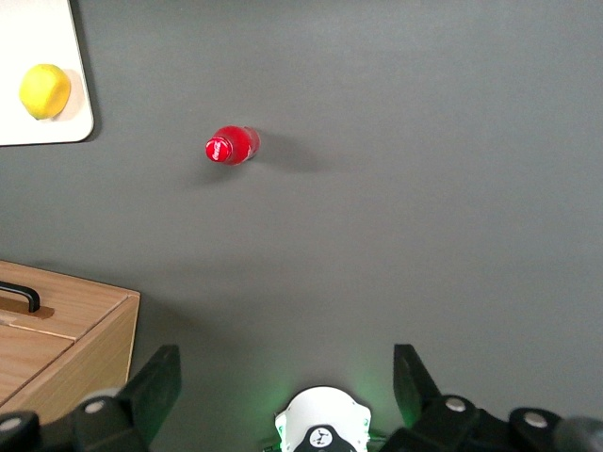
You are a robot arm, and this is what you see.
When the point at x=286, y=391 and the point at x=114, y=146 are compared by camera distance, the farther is the point at x=286, y=391.
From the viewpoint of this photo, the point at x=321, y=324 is 66 cm away.
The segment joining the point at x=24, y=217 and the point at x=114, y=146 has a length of 20 cm.
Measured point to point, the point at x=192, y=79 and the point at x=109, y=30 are 14 cm apart.
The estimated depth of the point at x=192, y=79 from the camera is 55 cm.
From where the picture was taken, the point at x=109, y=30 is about 53 cm away.
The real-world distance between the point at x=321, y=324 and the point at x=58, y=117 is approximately 55 cm.
